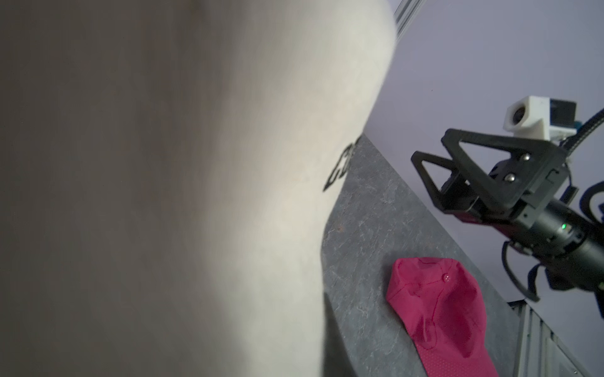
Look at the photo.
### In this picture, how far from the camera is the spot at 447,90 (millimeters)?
Estimated at 536 millimeters.

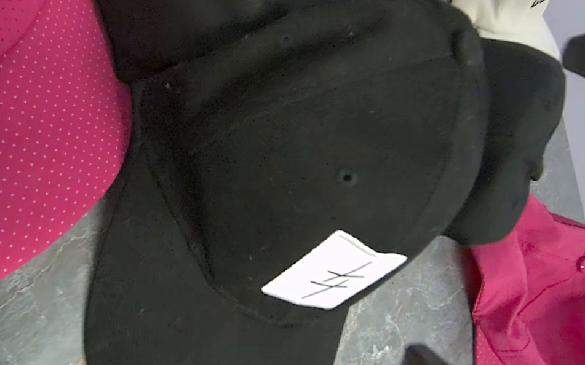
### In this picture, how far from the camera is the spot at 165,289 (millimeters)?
Estimated at 214 millimeters.

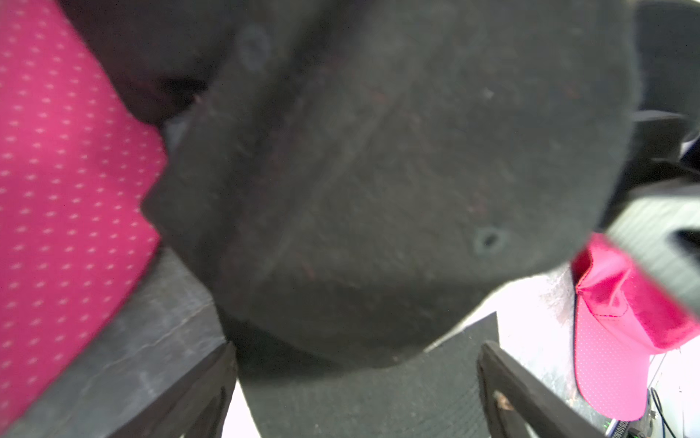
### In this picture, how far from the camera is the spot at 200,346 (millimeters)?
Estimated at 100 millimeters.

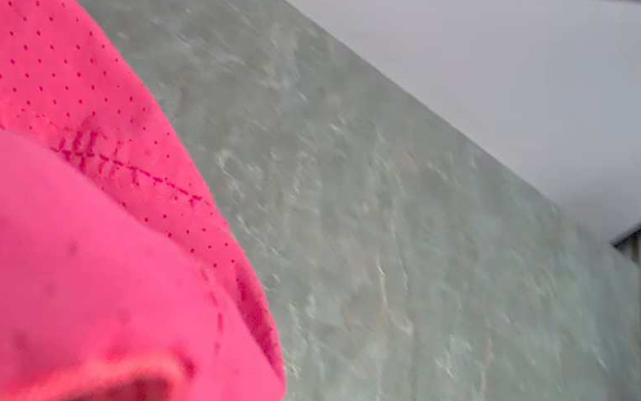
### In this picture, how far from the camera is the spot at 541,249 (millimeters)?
Estimated at 598 millimeters.

